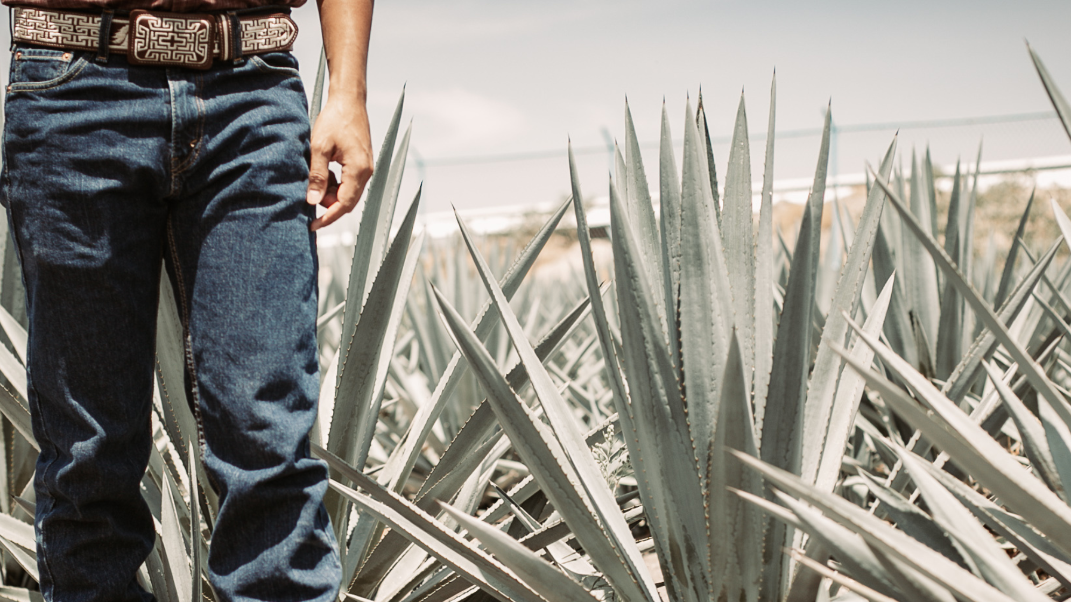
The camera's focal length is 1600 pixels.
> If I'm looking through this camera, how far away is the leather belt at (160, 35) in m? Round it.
2.0 m
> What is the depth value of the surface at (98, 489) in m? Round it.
2.1 m
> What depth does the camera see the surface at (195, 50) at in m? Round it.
2.0 m
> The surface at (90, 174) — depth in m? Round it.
2.0 m
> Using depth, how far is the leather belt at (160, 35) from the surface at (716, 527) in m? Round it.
0.9 m
